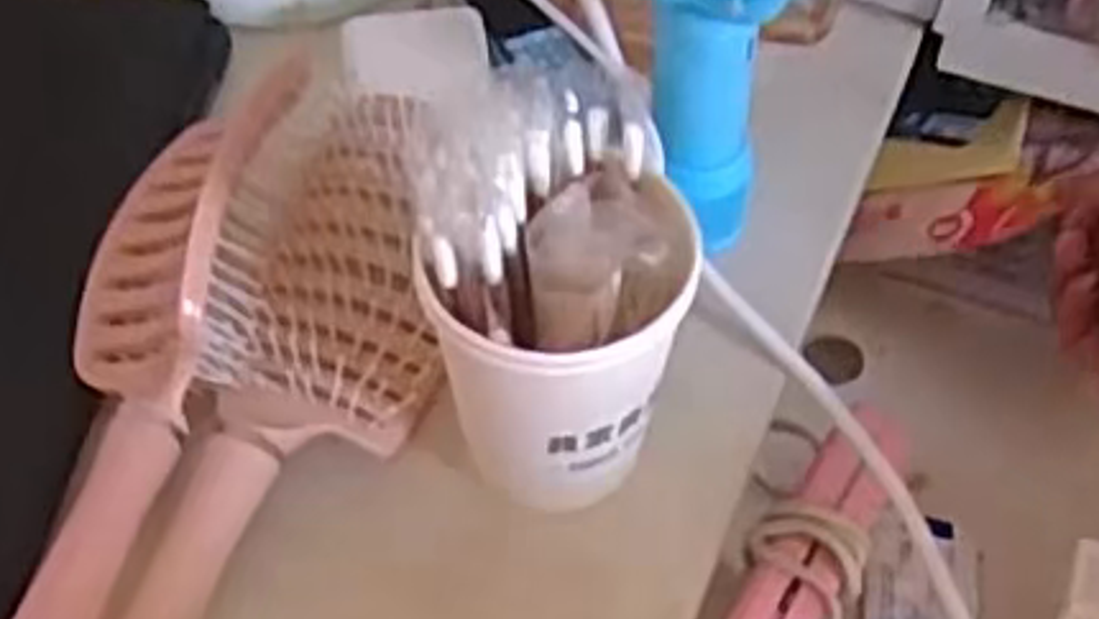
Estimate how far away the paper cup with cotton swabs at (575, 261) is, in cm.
40.2
